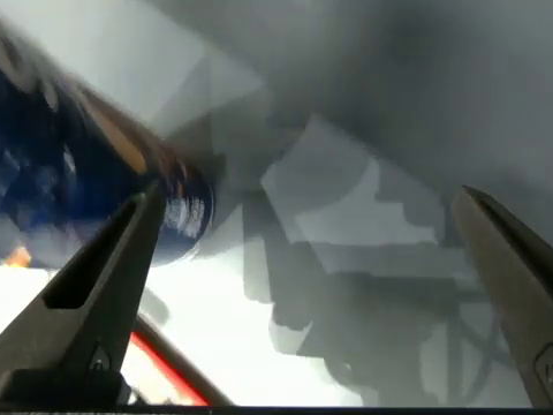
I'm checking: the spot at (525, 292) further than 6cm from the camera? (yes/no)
Yes

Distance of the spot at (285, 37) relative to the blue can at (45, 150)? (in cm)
18.3cm

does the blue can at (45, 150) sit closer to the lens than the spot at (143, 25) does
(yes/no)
Yes

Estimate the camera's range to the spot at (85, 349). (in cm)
The camera is 7.4cm from the spot at (85, 349).

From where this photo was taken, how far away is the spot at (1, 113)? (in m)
It's 0.082m away.

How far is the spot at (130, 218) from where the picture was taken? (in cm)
Looks like 10.4cm.

